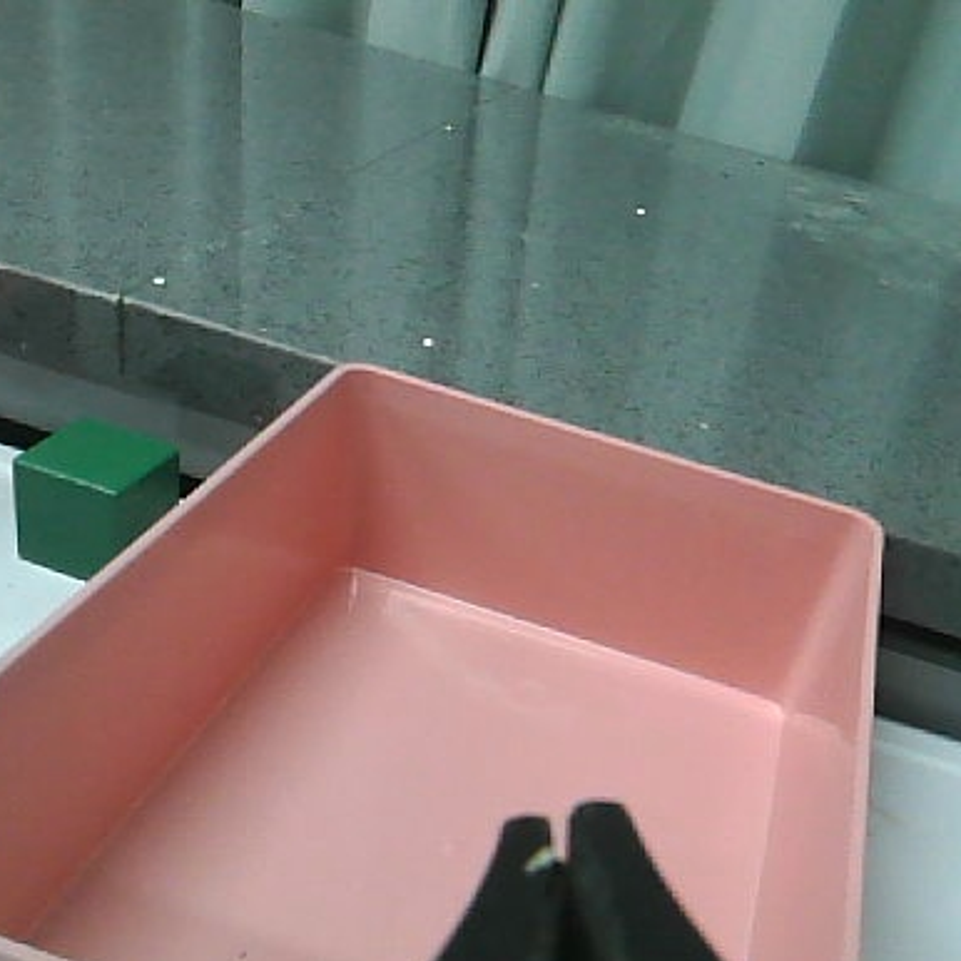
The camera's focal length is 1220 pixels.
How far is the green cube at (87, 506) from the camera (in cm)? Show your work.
Actual size ≈ 6.6 cm
Edge pixels: (67, 571), (112, 427)
Size in pixels = √((112 - 67)² + (571 - 427)²) = 151 px
Distance from the camera = focal length × actual size / size in pixels = 1220 × 6.6 / 151 = 53.3 cm
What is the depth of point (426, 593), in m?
0.563
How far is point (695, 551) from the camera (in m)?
0.521
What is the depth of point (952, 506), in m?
0.548
